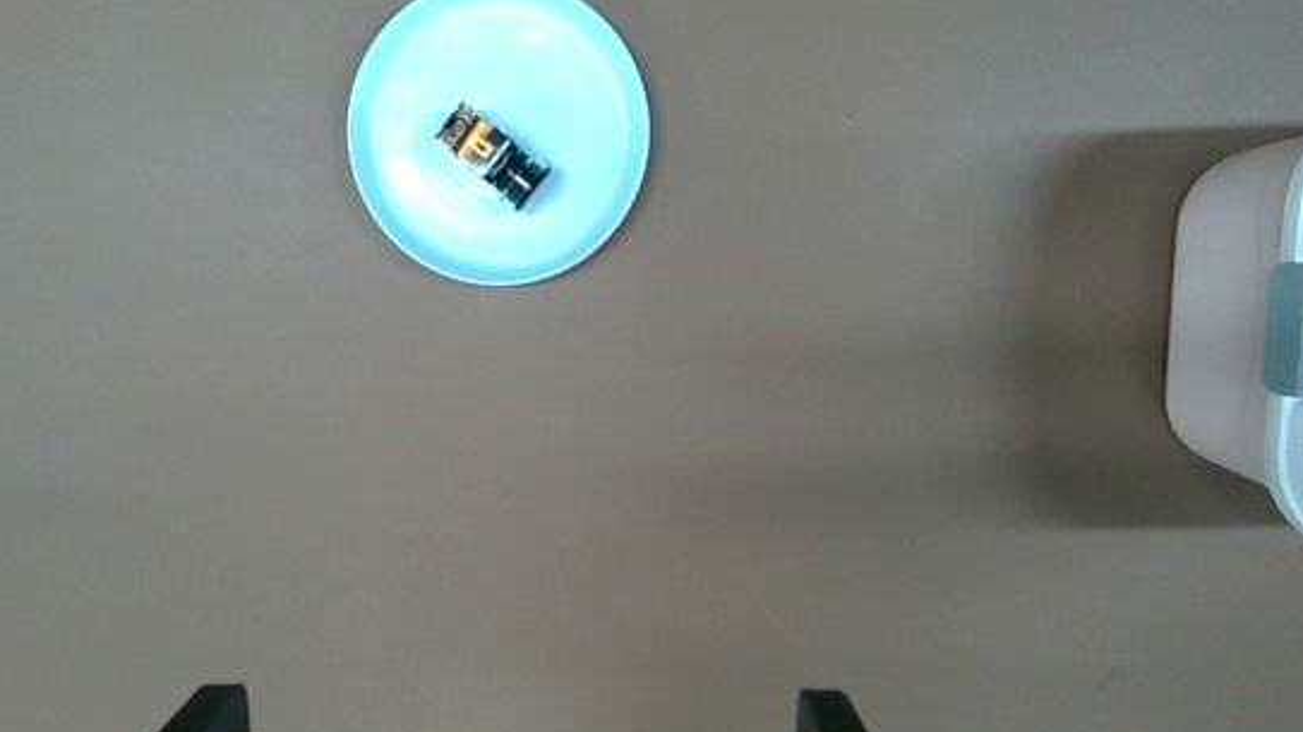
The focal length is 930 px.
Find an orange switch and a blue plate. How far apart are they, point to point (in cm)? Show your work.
Orange switch: pixel (493, 157), depth ≈ 54.9 cm
Blue plate: pixel (574, 200), depth ≈ 58.4 cm
Difference across the image ≈ 5.1 cm
Depth difference = 58.4 - 54.9 = 3.5 cm
Straight-line distance = √(difference across the image² + depth difference²) = √(5.1² + 3.5²) = 6.2 cm
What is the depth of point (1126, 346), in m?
0.596
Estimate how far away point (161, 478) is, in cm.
62.2
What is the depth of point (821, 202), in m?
0.587
